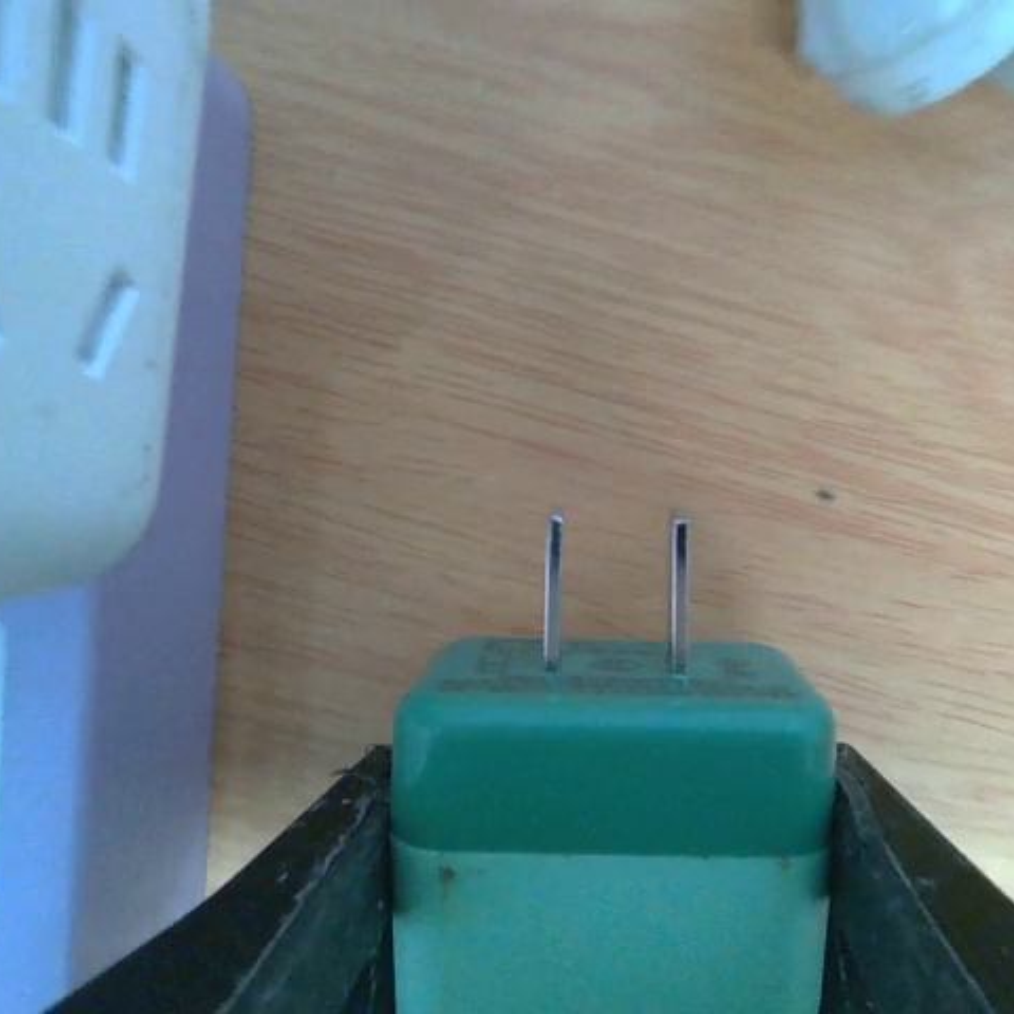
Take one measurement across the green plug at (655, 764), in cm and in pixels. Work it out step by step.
True size ~ 4.1 cm
Endpoints: (393, 764), (835, 764)
Size in the image = 835 - 393 = 442 px
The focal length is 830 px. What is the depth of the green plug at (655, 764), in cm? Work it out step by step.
Distance = focal length * true size / size in the image = 830 * 4.1 / 442 = 7.7 cm
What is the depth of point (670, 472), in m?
0.108
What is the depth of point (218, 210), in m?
0.093
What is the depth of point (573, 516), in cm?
10.8
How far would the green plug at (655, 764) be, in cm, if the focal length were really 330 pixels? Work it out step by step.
Distance = focal length * true size / size in the image = 330 * 4.1 / 442 = 3.1 cm
